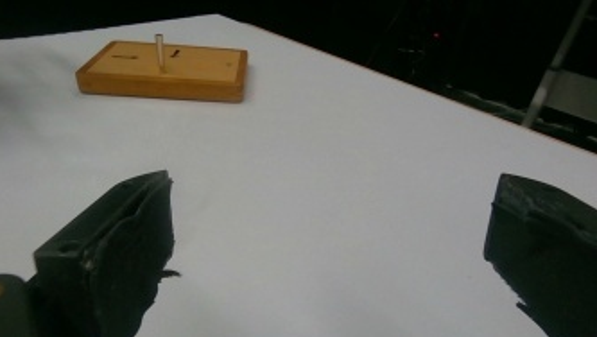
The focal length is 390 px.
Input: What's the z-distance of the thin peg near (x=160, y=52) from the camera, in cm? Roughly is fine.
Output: 42
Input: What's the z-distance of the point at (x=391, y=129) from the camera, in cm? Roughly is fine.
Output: 41
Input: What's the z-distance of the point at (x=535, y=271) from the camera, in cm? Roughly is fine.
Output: 8
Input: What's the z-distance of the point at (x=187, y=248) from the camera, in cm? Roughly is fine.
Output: 24
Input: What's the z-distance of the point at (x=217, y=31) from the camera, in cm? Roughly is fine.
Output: 63
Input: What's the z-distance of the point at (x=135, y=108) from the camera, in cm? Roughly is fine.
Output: 39
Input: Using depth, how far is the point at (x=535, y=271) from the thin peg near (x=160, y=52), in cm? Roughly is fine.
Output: 43
